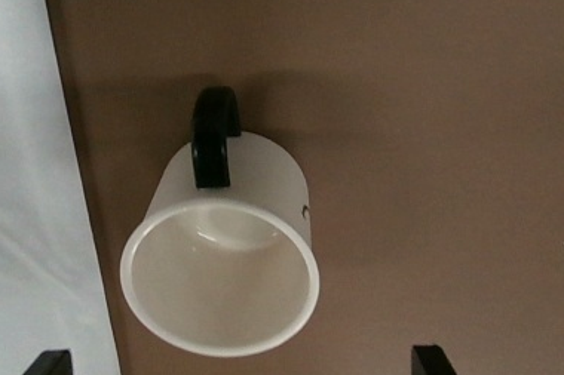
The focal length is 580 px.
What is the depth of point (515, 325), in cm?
39.7
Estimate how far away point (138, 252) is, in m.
0.291
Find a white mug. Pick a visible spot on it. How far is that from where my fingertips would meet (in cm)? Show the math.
Where the fingertips would meet: at (244, 356), depth ~ 16.4 cm
White mug: at (217, 263), depth ~ 36.9 cm
Forward = object depth - fingertip depth = 36.9 - 16.4 = 20.5 cm
Right of the fingertips ~ -3.1 cm
Down from the fingertips ~ 1.5 cm
Straight-line distance = sqrt(forward**2 + right**2 + down**2) = sqrt(20.5**2 + (-3.1)**2 + 1.5**2) = 20.8 cm
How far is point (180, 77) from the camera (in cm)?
32.5
